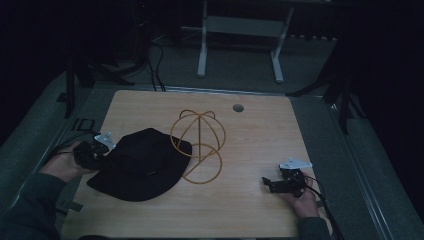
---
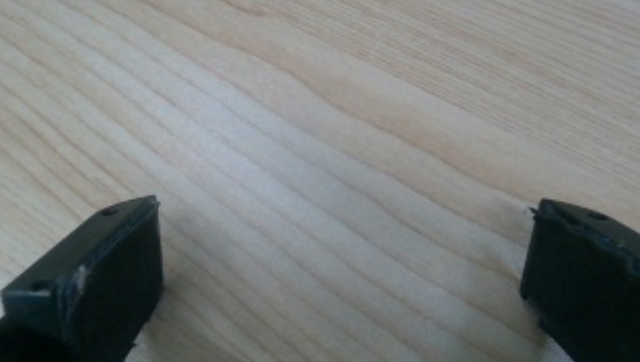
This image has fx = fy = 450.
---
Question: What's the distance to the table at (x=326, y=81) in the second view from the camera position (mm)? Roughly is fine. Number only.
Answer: 136

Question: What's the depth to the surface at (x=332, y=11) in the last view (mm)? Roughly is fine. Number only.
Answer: 150

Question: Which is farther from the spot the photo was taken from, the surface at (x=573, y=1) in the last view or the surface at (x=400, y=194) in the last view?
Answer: surface at (x=573, y=1) in the last view

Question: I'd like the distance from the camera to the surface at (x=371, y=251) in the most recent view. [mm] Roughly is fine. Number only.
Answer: 113

